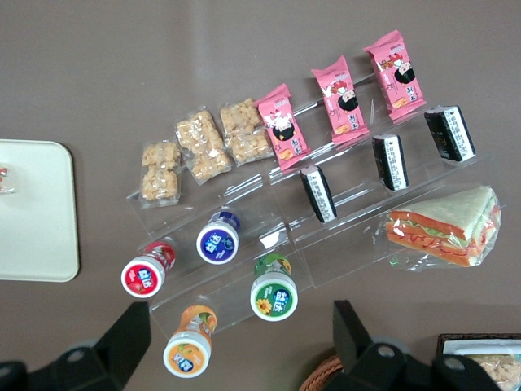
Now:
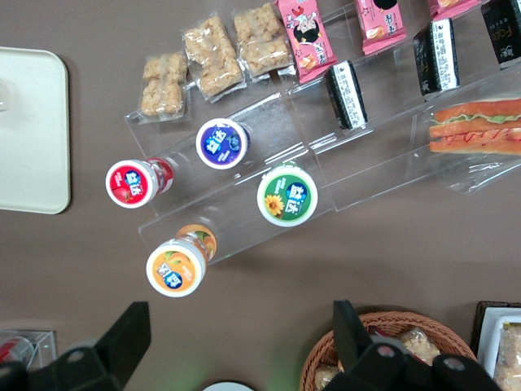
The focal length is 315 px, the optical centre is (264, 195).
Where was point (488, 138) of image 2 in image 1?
[427, 242]
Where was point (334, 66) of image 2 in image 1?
[308, 174]
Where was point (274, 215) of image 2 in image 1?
[264, 313]
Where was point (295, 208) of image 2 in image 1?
[281, 308]
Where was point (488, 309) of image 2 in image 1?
[446, 342]
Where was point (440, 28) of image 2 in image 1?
[391, 143]
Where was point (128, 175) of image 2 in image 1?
[140, 272]
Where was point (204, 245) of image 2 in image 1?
[208, 328]
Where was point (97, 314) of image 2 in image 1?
hidden
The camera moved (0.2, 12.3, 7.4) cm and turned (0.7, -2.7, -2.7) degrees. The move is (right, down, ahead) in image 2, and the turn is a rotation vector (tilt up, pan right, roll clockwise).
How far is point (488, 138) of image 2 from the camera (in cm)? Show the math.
Match in image 1: (427, 242)
Lens distortion: small
With the camera's turn undone = (427, 242) rotated by (-0.7, 2.7, 2.7) degrees = (444, 255)
Shift in y = 255 − 138 = 117 px
Pixels from centre = 255 − 195 = 60 px
Depth = (focal length × move down − pixels from centre × move ahead) ÷ shift = (315 × 12.3 − 60 × 7.4) ÷ 117 = (3874.5 − 444) ÷ 117 = 3430.5 ÷ 117 = 29.3 cm
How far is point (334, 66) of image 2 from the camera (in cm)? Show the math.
Match in image 1: (308, 174)
Lens distortion: small
With the camera's turn undone = (308, 174) rotated by (-0.7, 2.7, 2.7) degrees = (324, 180)
Shift in y = 180 − 66 = 114 px
Pixels from centre = 180 − 195 = -15 px
Depth = (focal length × move down − pixels from centre × move ahead) ÷ shift = (315 × 12.3 − (-15) × 7.4) ÷ 114 = (3874.5 − (-111)) ÷ 114 = 3985.5 ÷ 114 = 35.0 cm
